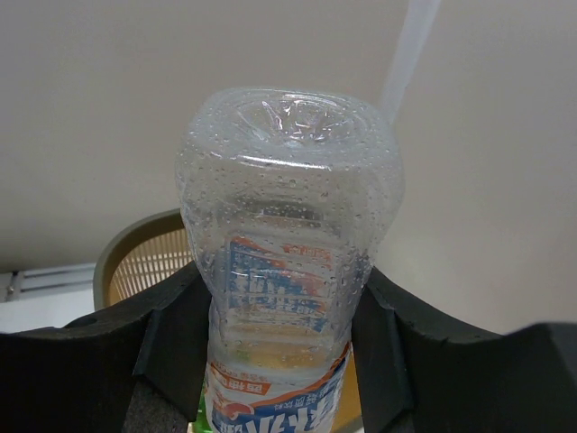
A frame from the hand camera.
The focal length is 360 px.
1. Say the depth of the spot at pixel 190,59.
50.3 cm
2. How distant is the spot at pixel 190,59 from the spot at pixel 200,68?
1.8 cm
3. the depth at the spot at pixel 479,67?
49.3 cm
4. Of the two, the spot at pixel 200,68 and the spot at pixel 210,293, which one is farther back?
the spot at pixel 200,68
5. Measure how far the spot at pixel 39,311 and the spot at pixel 466,178 are from each other.
71.0 cm
